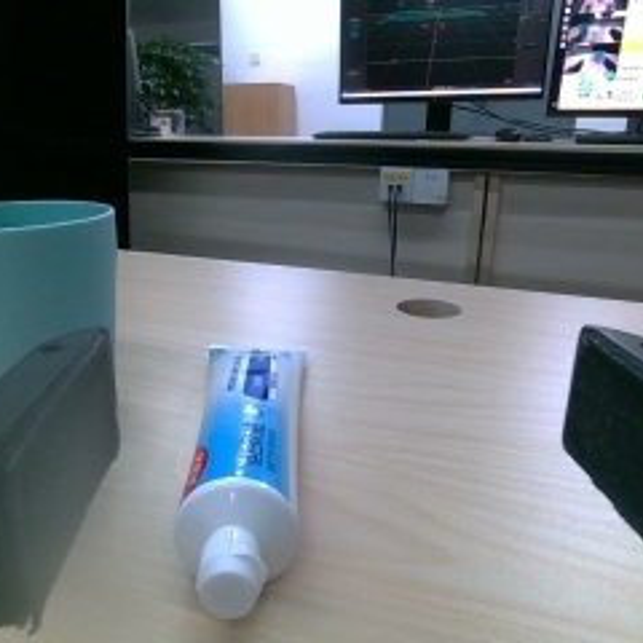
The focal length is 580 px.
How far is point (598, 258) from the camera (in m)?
1.354
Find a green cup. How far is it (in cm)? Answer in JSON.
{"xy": [6, 261], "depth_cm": 21.0}
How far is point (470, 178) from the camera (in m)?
1.399
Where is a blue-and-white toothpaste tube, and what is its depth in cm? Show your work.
Pixel: (239, 515)
Opposite edges: (190, 481), (297, 484)
Size in the image = √((297 - 190)² + (484 - 481)²) = 107 px
Real size ≈ 3.3 cm
Depth = focal length × real size / size in the image = 580 × 3.3 / 107 = 17.9 cm
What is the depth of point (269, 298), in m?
0.475
